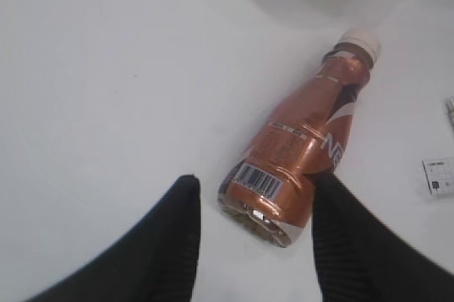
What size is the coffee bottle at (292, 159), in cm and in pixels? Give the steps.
Real span ≈ 16.1 cm
Endpoints: (249, 226), (374, 38)
Span in pixels = sqrt((374 - 249)^2 + (226 - 38)^2) = 226 px
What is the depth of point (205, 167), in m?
0.29
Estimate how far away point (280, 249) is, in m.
0.28
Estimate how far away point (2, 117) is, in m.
0.28
